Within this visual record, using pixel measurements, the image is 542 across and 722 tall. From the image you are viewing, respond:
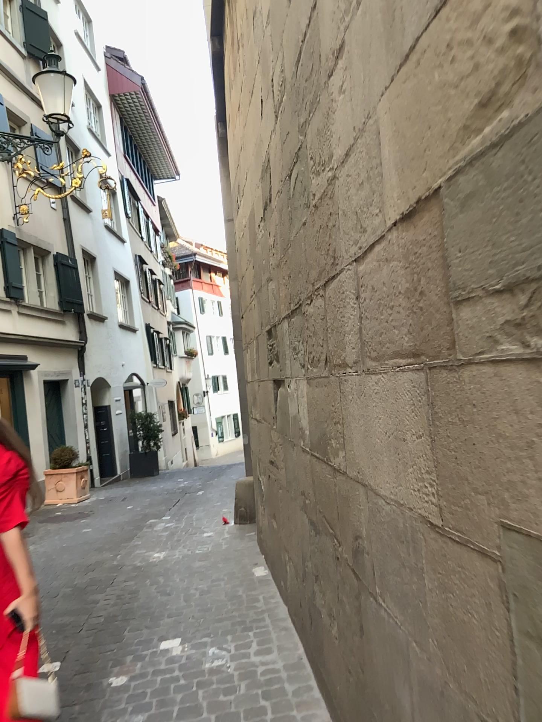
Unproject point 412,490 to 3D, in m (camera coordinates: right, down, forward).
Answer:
(0.29, 0.28, 1.24)

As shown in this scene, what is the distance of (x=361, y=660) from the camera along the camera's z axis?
1.77 meters

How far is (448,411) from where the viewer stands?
104cm

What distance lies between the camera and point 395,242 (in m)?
1.25

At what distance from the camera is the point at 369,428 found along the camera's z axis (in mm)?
1516

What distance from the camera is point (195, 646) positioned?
3139 millimetres

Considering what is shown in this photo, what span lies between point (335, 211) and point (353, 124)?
0.98 feet

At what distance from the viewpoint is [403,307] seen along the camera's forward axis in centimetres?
123

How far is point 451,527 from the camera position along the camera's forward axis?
3.49 ft

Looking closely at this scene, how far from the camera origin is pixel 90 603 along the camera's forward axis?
13.4 feet

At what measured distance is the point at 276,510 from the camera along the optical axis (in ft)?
12.0

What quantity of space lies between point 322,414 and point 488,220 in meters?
1.31

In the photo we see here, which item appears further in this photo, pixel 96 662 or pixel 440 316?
pixel 96 662

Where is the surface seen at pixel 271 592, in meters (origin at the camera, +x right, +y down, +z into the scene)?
(0.01, 1.52, 3.82)

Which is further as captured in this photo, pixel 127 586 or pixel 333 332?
pixel 127 586

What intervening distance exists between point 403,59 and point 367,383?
0.74 m

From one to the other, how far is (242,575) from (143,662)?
1.29 m

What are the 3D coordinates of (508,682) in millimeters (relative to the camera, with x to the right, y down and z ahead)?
(363, 501, 917)

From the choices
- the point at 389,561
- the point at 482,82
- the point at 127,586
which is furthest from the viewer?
the point at 127,586

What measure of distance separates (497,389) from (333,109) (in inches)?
43.2

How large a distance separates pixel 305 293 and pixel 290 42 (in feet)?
3.25

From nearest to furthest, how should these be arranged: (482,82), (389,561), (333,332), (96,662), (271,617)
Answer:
(482,82)
(389,561)
(333,332)
(96,662)
(271,617)

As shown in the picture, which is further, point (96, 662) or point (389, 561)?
point (96, 662)
